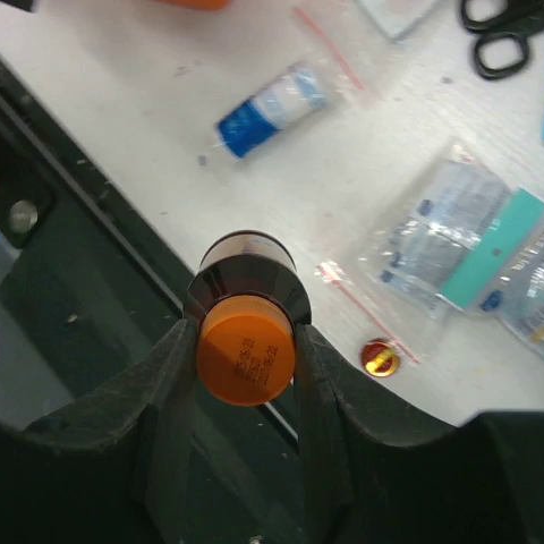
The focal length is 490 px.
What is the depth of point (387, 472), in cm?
5.2
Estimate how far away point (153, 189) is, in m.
0.41
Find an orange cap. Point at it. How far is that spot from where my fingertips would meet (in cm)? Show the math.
Where the fingertips would meet: pixel (244, 331), depth ≈ 14.9 cm
Orange cap: pixel (246, 345), depth ≈ 13.5 cm
Ahead = object depth - fingertip depth = 13.5 - 14.9 = -1.4 cm
Right of the fingertips ≈ 0.1 cm
Down from the fingertips ≈ 0.2 cm
Straight-line distance = √(ahead² + right² + down²) = √((-1.4)² + 0.1² + 0.2²) = 1.4 cm
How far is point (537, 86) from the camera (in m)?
0.29
